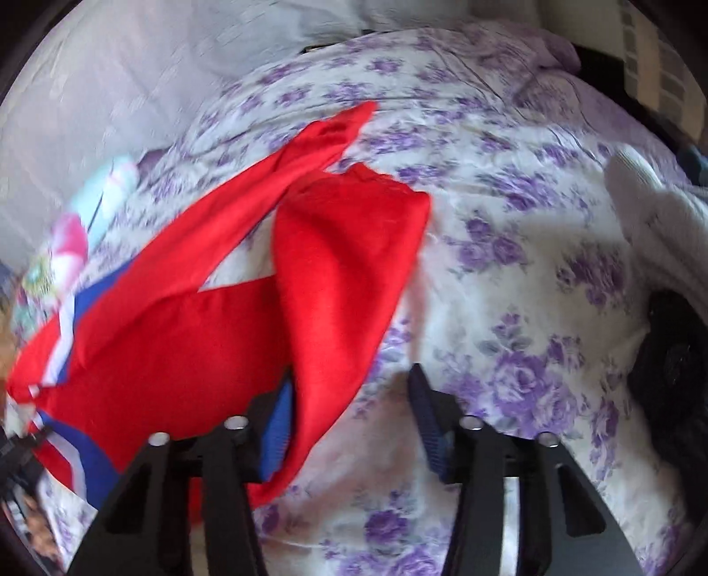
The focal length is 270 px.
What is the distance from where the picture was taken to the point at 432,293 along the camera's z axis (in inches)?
5.30

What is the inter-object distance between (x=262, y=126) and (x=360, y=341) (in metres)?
0.39

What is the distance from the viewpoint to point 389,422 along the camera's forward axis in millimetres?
104

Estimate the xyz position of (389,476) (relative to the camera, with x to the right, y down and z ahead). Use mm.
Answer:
(13, 68, 90)

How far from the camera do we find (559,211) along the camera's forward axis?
145mm

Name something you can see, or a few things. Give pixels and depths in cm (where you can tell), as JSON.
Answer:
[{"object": "pants", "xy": [265, 301], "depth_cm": 15.4}, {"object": "white cloth", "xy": [656, 221]}]

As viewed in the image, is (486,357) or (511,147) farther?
(511,147)

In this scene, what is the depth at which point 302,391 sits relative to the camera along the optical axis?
100 millimetres

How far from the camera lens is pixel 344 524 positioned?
0.267ft

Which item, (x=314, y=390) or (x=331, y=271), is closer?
(x=314, y=390)

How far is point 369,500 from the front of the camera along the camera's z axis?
8.6cm

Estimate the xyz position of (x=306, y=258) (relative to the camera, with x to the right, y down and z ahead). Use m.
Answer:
(-0.024, -0.022, 0.134)

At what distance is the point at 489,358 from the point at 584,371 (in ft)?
0.17

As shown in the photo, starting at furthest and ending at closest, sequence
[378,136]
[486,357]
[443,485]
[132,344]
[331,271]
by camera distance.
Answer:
[378,136] > [132,344] > [331,271] > [486,357] > [443,485]

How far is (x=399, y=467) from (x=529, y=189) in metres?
0.20

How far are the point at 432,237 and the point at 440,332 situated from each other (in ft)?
0.21

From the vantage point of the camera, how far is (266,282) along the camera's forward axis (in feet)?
0.53

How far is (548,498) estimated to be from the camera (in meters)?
0.04
